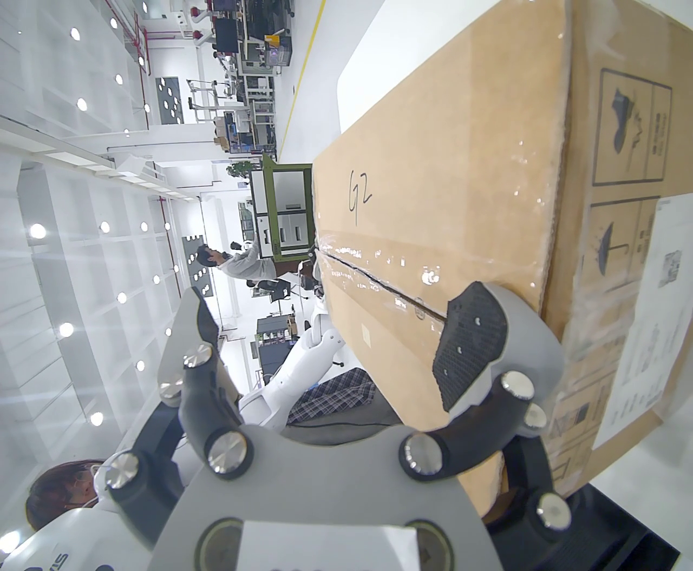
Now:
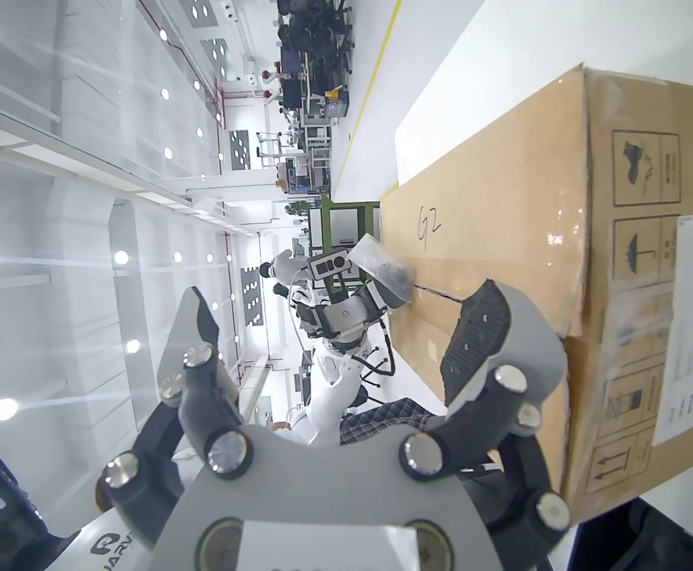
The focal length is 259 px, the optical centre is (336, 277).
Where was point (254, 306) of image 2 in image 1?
[202, 277]
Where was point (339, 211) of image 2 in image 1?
[284, 174]
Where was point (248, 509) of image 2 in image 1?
on the gripper
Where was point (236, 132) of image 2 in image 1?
[164, 79]
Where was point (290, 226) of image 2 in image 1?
[234, 190]
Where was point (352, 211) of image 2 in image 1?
[298, 173]
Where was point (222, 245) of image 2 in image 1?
[157, 212]
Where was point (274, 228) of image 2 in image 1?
[216, 192]
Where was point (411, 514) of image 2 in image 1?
on the gripper
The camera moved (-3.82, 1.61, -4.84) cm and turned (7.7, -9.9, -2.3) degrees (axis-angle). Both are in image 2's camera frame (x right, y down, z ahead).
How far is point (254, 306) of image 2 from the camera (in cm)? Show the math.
Match in image 1: (202, 277)
Lens distortion: small
Corrected for the turn = (202, 277) rotated by (-7.7, 9.9, 2.3) degrees = (253, 307)
Parallax in x = 253 − 254 = -1 px, too small to triangulate
Estimated depth ≈ 705.5 cm
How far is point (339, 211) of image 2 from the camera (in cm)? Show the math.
Match in image 1: (284, 174)
Lens distortion: small
Corrected for the turn = (284, 174) rotated by (-7.7, 9.9, 2.3) degrees = (334, 213)
Parallax in x = 334 − 339 = -5 px, too small to triangulate
Estimated depth ≈ 193.6 cm
